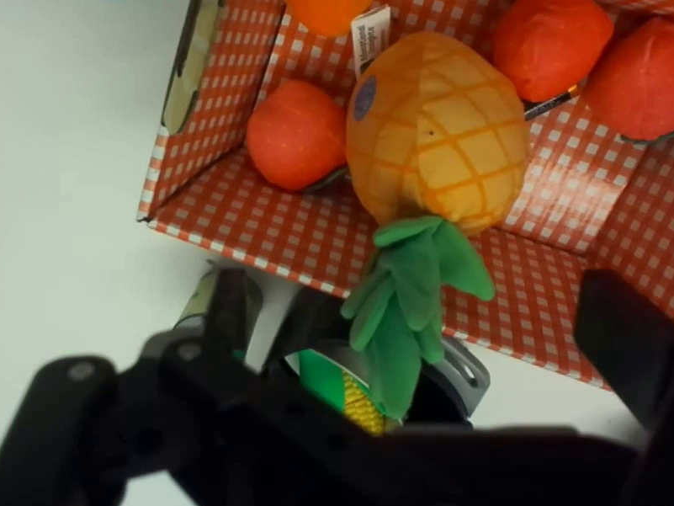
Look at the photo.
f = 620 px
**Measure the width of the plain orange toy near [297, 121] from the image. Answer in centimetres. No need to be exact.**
5

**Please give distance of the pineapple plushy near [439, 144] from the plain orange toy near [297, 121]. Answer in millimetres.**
79

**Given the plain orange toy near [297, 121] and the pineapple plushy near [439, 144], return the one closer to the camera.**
pineapple plushy

